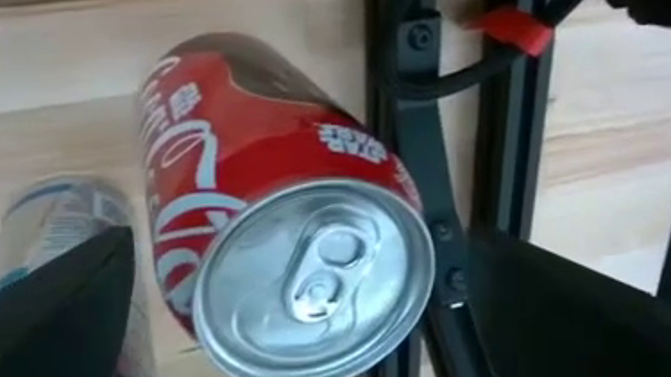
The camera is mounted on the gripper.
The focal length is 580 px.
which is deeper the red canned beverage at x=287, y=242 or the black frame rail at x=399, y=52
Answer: The black frame rail.
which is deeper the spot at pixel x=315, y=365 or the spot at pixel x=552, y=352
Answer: The spot at pixel x=315, y=365.
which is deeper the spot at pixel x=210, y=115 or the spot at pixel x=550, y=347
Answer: The spot at pixel x=210, y=115.
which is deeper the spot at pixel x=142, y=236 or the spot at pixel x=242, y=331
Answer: The spot at pixel x=142, y=236.
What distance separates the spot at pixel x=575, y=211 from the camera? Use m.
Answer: 0.324 metres.
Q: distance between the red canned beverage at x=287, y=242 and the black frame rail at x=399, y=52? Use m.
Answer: 0.121 metres.
